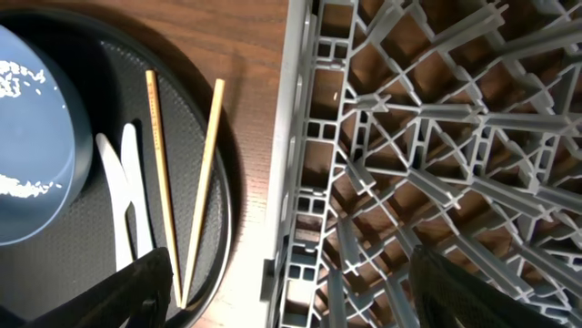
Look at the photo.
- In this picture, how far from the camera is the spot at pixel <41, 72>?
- 0.276 m or so.
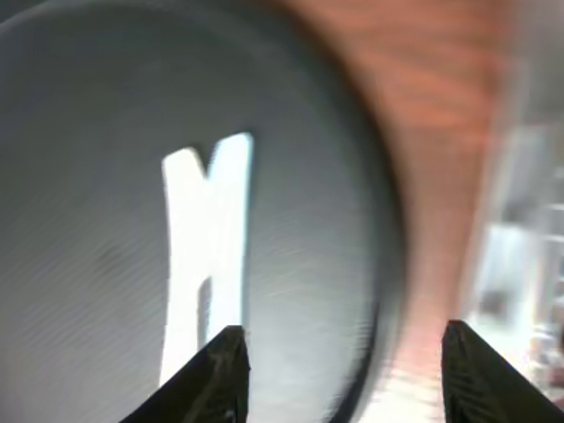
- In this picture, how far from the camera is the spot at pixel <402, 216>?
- 0.256 m or so.
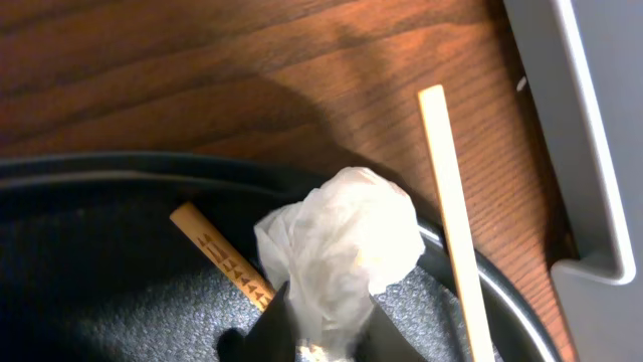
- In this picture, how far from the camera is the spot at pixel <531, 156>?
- 0.144 m or so.
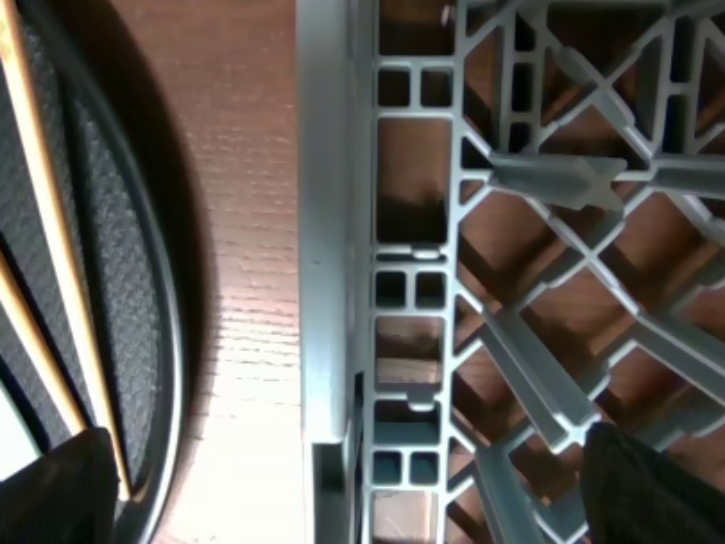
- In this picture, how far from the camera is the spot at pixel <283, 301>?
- 0.215 m or so.
